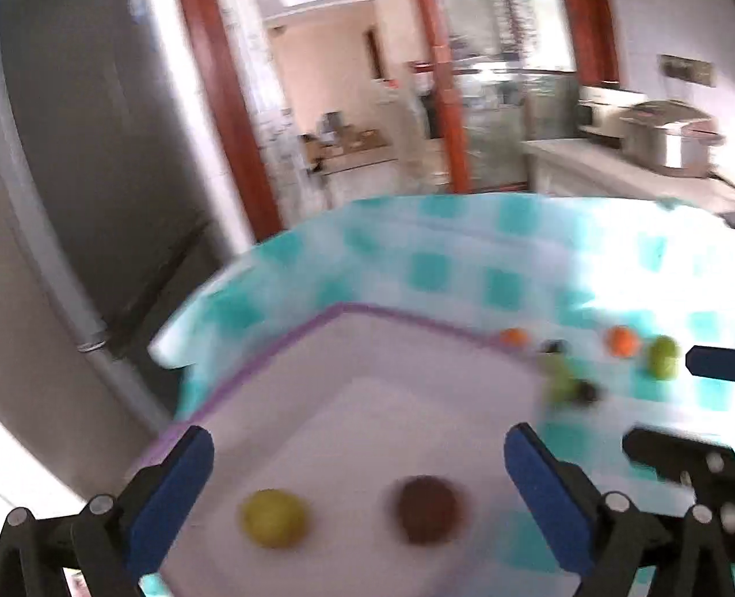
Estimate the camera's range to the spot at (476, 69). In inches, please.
Around 46 inches.
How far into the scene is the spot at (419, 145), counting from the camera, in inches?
That's 85 inches.
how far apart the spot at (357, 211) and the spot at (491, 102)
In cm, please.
Approximately 112 centimetres.
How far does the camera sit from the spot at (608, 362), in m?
It's roughly 0.39 metres from the lens.
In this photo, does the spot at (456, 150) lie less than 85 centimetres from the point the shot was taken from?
No
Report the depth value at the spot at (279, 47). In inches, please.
Somewhere near 151 inches.
